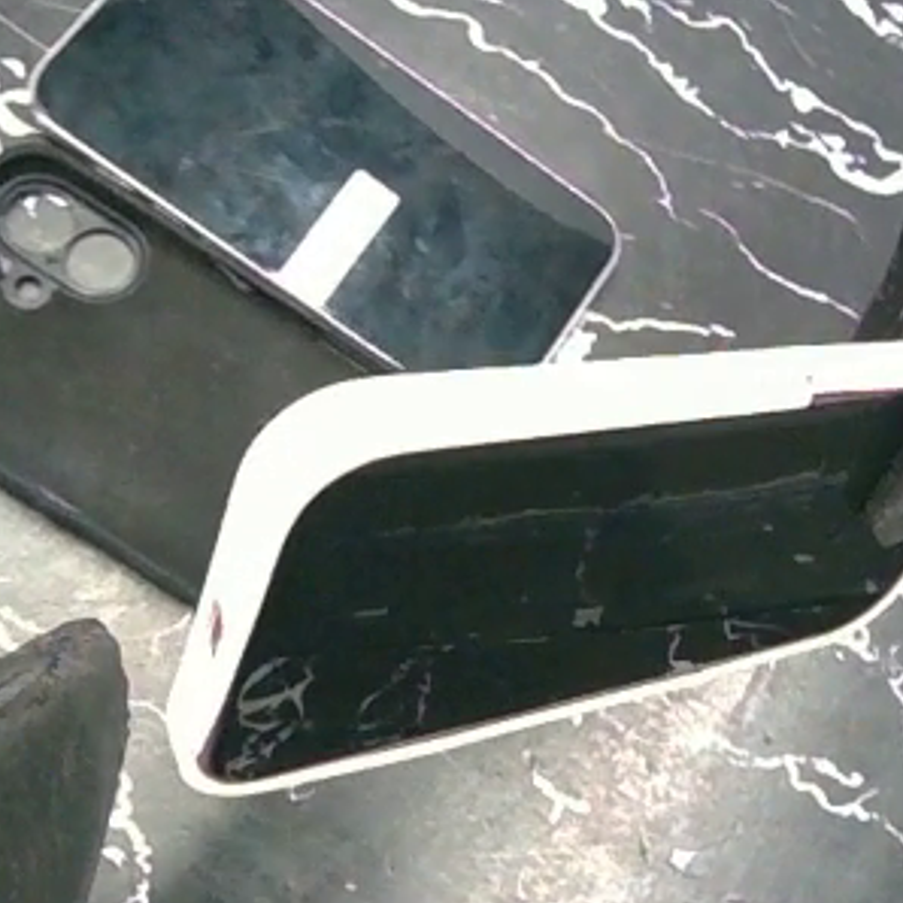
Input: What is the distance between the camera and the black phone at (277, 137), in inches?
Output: 13.1 in
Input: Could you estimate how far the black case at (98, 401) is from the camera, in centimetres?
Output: 31.3 cm
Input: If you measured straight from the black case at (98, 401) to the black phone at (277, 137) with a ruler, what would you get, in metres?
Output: 0.081 m
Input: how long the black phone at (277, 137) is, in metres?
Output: 0.146 m
